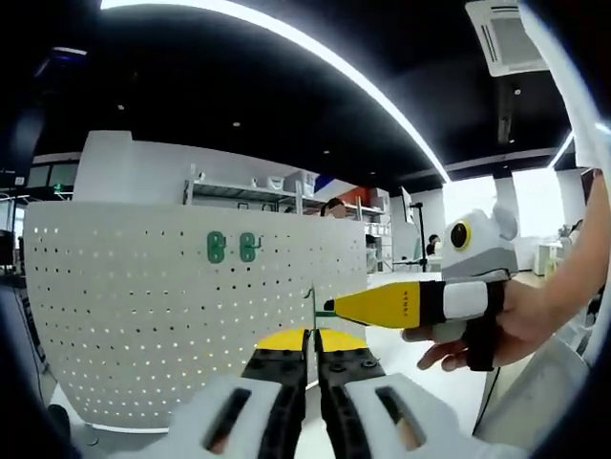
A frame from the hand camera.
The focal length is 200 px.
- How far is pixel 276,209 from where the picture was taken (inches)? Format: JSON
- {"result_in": 128.8}
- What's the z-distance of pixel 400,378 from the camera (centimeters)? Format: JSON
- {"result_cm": 5.1}
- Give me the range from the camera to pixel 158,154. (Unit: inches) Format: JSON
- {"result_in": 79.4}
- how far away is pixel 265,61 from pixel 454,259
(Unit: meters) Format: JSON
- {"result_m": 2.203}
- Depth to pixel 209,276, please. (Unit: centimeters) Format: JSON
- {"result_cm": 25.2}
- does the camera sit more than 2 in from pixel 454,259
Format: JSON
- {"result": true}
